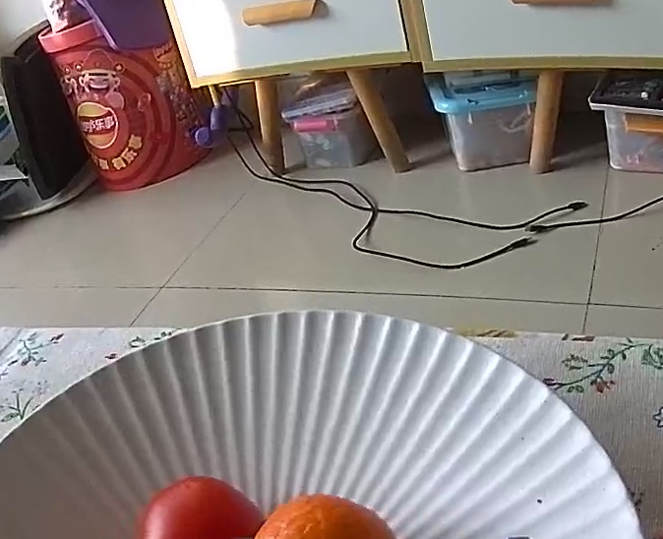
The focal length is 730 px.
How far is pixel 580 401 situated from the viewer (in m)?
0.235

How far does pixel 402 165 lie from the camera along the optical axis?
45.44 inches

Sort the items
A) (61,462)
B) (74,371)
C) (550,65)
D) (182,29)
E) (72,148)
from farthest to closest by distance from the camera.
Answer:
(72,148), (182,29), (550,65), (74,371), (61,462)

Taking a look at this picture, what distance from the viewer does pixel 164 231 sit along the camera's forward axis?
1.198m

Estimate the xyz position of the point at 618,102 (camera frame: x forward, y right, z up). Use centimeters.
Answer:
(93.4, 38.5, 23.9)

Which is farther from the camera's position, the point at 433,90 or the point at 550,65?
the point at 433,90

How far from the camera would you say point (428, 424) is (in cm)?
21.1

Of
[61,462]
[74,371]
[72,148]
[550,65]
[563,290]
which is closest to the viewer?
[61,462]

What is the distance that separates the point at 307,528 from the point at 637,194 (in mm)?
925

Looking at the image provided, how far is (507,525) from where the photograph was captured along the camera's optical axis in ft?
0.587

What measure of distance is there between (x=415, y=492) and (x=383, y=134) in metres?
0.971

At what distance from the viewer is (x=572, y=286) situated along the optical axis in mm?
842

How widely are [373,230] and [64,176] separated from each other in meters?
0.711

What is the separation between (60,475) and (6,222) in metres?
1.353

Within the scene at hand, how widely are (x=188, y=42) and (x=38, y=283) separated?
1.535 ft

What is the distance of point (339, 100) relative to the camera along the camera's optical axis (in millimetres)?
1150

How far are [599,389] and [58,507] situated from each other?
7.33 inches

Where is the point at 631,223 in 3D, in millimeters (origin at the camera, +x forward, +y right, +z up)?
(914, 393, 69)

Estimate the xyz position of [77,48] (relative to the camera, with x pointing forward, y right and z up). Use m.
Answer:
(1.225, -0.455, 0.408)

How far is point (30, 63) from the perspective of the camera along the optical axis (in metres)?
1.267

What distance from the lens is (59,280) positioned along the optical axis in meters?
1.163

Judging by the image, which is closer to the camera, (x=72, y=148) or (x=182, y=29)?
(x=182, y=29)

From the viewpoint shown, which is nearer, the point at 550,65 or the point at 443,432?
the point at 443,432
